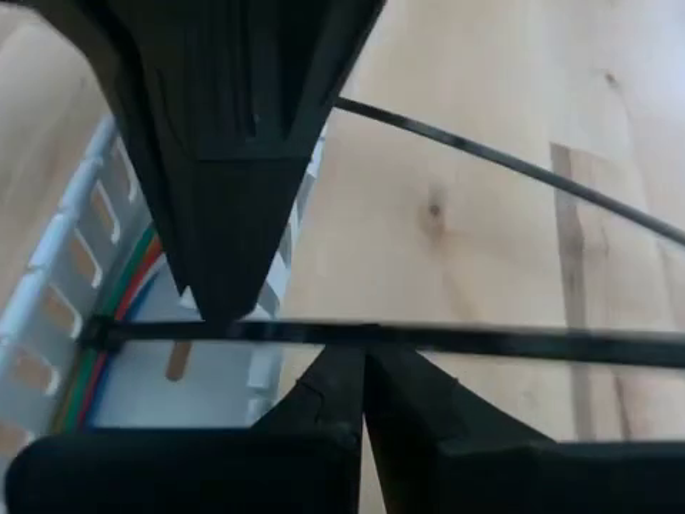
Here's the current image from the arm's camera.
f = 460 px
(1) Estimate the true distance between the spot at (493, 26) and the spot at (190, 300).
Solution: 20.9 centimeters.
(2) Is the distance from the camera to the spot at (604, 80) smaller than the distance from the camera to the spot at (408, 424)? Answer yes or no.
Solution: No.
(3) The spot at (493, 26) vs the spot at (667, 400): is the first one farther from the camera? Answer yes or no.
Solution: Yes.
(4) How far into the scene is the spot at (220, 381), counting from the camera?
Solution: 12.7 centimeters.
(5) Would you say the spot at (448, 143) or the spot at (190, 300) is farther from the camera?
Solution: The spot at (448, 143).
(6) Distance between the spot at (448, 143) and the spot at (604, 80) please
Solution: 11.1 centimeters.
